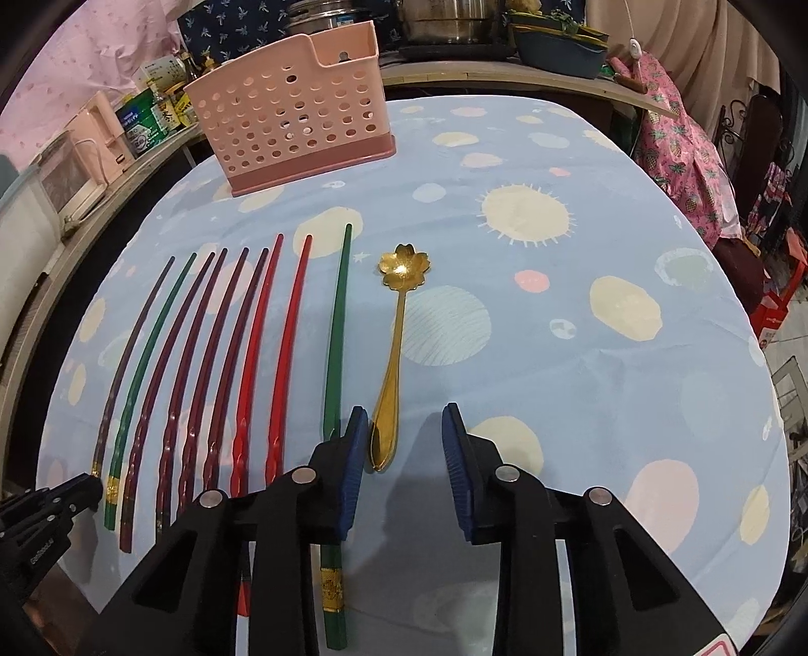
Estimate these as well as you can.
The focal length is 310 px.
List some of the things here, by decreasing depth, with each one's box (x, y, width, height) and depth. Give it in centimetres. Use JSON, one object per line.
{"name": "pink plastic basket", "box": [186, 21, 209, 175], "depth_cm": 20.9}
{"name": "gold flower spoon", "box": [370, 244, 60, 228], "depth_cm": 16.8}
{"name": "red chopstick", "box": [265, 235, 48, 250], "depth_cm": 12.4}
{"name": "red chopstick", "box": [230, 234, 53, 264], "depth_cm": 11.9}

